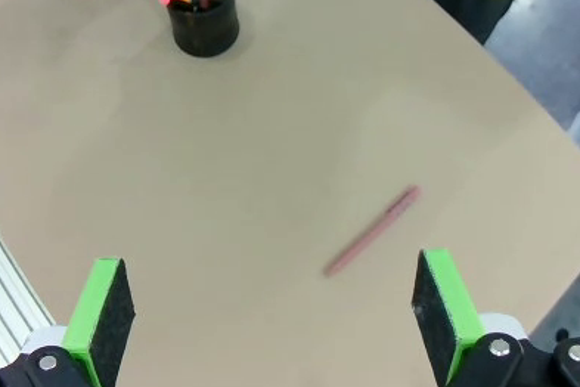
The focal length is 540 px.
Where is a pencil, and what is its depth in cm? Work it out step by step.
Location: (413, 191)
Opposite edges: (329, 275), (418, 188)
Apparent span = √((418 − 329)² + (275 − 188)²) = 124 px
True span ≈ 13.7 cm
Depth = focal length × true span / apparent span = 540 × 13.7 / 124 = 59.7 cm
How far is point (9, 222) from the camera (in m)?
0.57
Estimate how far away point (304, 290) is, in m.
0.54
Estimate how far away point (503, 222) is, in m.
0.56
